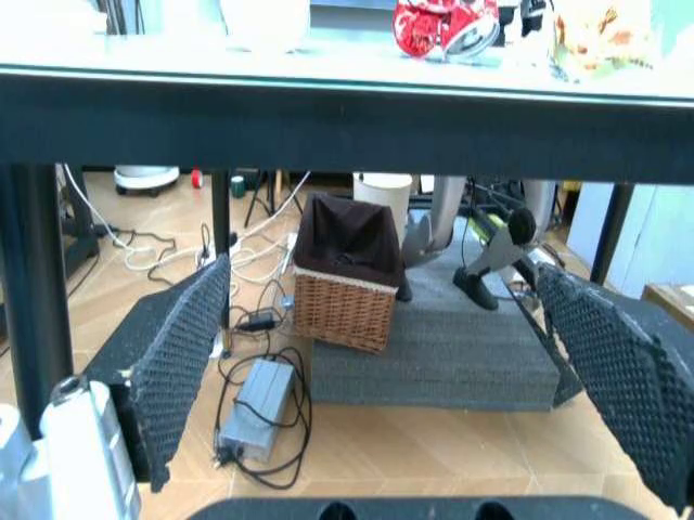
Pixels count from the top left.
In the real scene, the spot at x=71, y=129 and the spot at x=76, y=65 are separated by 3.0 centimeters, point to point.
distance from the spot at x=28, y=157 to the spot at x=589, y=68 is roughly 37.3 centimeters
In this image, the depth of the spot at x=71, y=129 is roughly 21.5 centimeters.
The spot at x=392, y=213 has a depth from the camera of 130.5 centimeters.
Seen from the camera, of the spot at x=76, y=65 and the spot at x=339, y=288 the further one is the spot at x=339, y=288.
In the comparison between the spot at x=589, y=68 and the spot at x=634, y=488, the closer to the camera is the spot at x=589, y=68.
